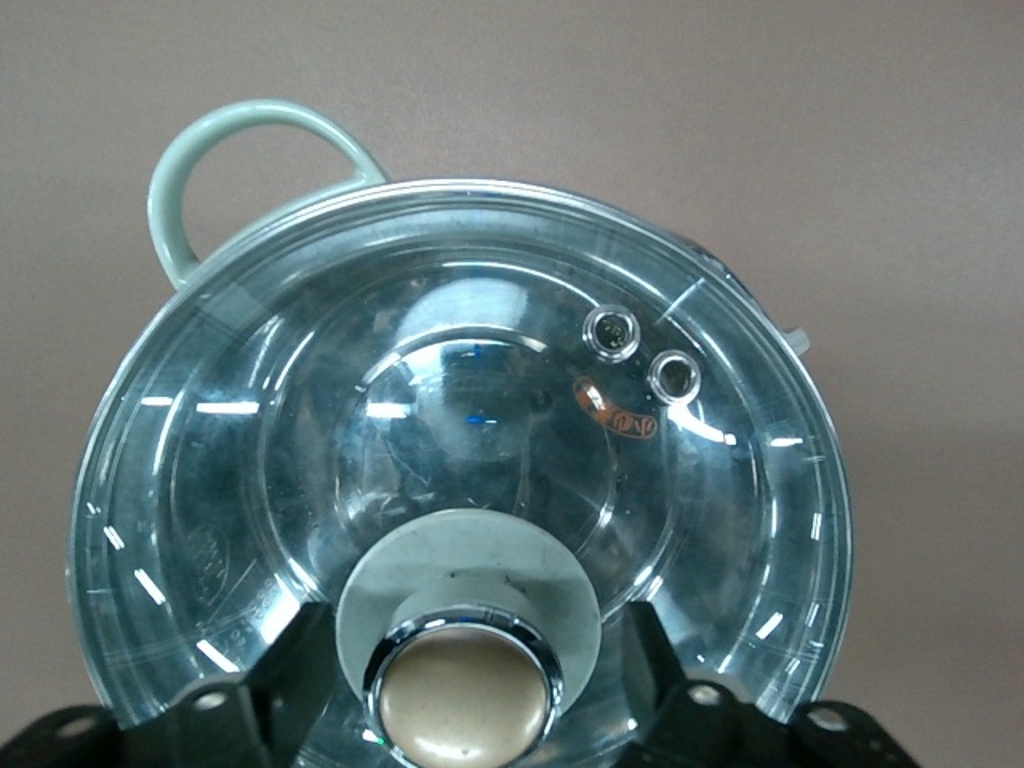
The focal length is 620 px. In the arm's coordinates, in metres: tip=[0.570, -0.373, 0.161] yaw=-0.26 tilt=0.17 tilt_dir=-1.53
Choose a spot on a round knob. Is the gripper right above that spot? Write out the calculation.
Round knob: at (464, 700)
Spot straight below the gripper: (478, 625)
Offset right in the image ~ -0.003 m
Offset up in the image ~ -0.001 m
Image right, in the arm's axes = (cos(yaw), sin(yaw)) = (cos(-0.26), sin(-0.26)) = (0.966, -0.257)
Image up, in the arm's axes = (-sin(yaw), cos(yaw)) = (0.257, 0.966)
Move = offset right * image right + offset up * image up = -0.003 * (0.966, -0.257) + (-0.001) * (0.257, 0.966) = (-0.003, 0.000) m
New position = tip + move = (0.570, -0.373) + (-0.003, 0.000) = (0.567, -0.373) m
Distance to move = sqrt((-0.003)**2 + 0.000**2) = 0.003 m
Lined up (within 0.02 m)? 0.003 < 0.02, so yes
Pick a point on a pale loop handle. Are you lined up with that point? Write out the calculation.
Pale loop handle: at (232, 119)
Spot straight below the gripper: (478, 625)
Offset right in the image ~ -0.065 m
Offset up in the image ~ 0.134 m
Image right, in the arm's axes = (cos(yaw), sin(yaw)) = (cos(-0.26), sin(-0.26)) = (0.966, -0.257)
Image up, in the arm's axes = (-sin(yaw), cos(yaw)) = (0.257, 0.966)
Move = offset right * image right + offset up * image up = -0.065 * (0.966, -0.257) + 0.134 * (0.257, 0.966) = (-0.028, 0.146) m
New position = tip + move = (0.570, -0.373) + (-0.028, 0.146) = (0.542, -0.227) m
Distance to move = sqrt((-0.028)**2 + 0.146**2) = 0.149 m
Lined up (within 0.02 m)? 0.149 >= 0.02, so no
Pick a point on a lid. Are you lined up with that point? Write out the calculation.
Lid: at (247, 460)
Spot straight below the gripper: (478, 625)
Offset right in the image ~ -0.079 m
Offset up in the image ~ 0.027 m
Image right, in the arm's axes = (cos(yaw), sin(yaw)) = (cos(-0.26), sin(-0.26)) = (0.966, -0.257)
Image up, in the arm's axes = (-sin(yaw), cos(yaw)) = (0.257, 0.966)
Move = offset right * image right + offset up * image up = -0.079 * (0.966, -0.257) + 0.027 * (0.257, 0.966) = (-0.069, 0.046) m
New position = tip + move = (0.570, -0.373) + (-0.069, 0.046) = (0.501, -0.327) m
Distance to move = sqrt((-0.069)**2 + 0.046**2) = 0.083 m
Lined up (within 0.02 m)? 0.083 >= 0.02, so no
